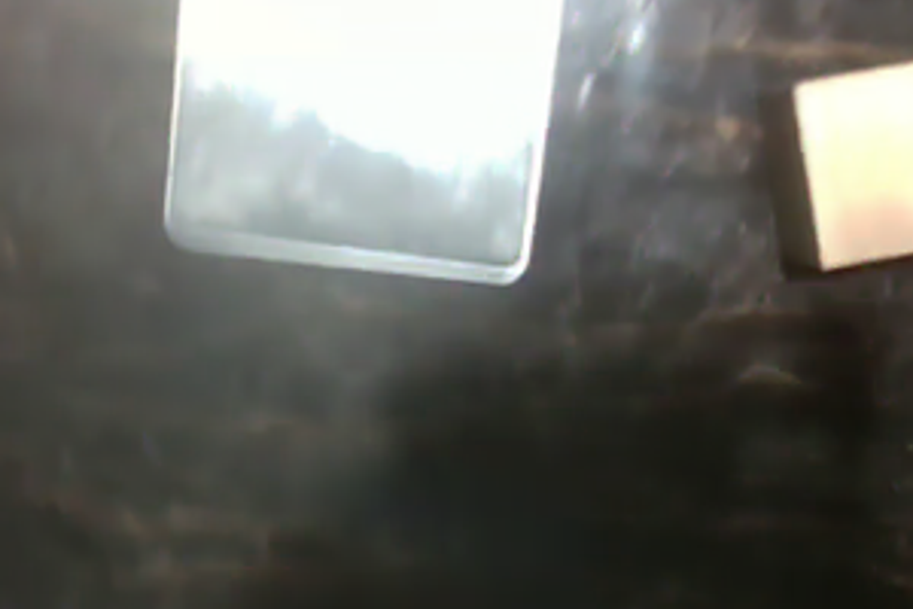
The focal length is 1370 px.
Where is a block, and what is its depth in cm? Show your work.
Location: (884, 172)
Edges: (865, 70), (898, 253)
Size in the image = sqrt((898 - 865)**2 + (253 - 70)**2) = 186 px
True size ~ 4.9 cm
Distance = focal length * true size / size in the image = 1370 * 4.9 / 186 = 36.1 cm
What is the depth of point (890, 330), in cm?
42.3
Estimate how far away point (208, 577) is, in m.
0.421
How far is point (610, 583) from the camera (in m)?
0.429
